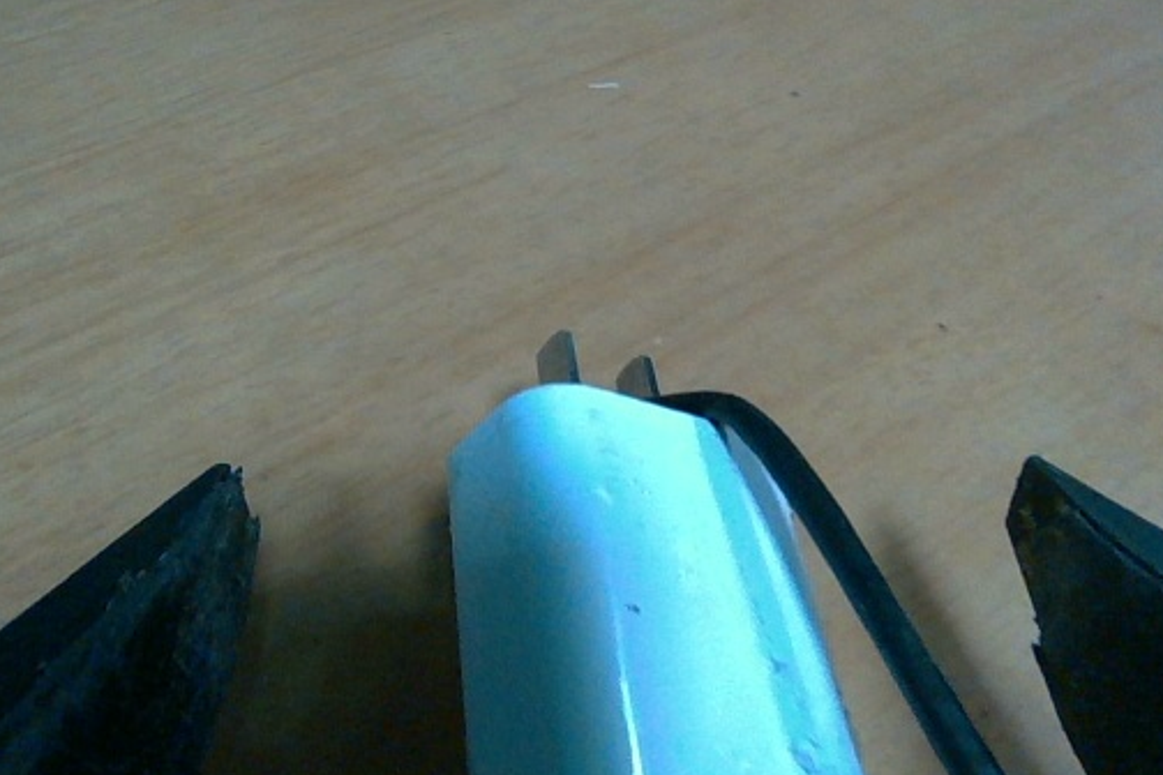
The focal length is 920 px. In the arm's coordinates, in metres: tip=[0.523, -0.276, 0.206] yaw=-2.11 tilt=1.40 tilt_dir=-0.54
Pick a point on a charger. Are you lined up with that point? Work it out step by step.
Charger: at (635, 640)
Spot straight below the gripper: (610, 514)
Offset right in the image ≈ 0.000 m
Offset up in the image ≈ -0.021 m
Image right, in the arm's axes = (cos(yaw), sin(yaw)) = (cos(-2.11), sin(-2.11)) = (-0.513, -0.858)
Image up, in the arm's axes = (-sin(yaw), cos(yaw)) = (0.858, -0.513)
Move = offset right · image right + offset up · image up = 0.000 · (-0.513, -0.858) + (-0.021) · (0.858, -0.513) = (-0.018, 0.011) m
Goal = tip + move = (0.523, -0.276) + (-0.018, 0.011) = (0.505, -0.265) m
Length of the move = √((-0.018)² + 0.011²) = 0.021 m
Lined up (within 0.02 m)? 0.021 ≥ 0.02, so no
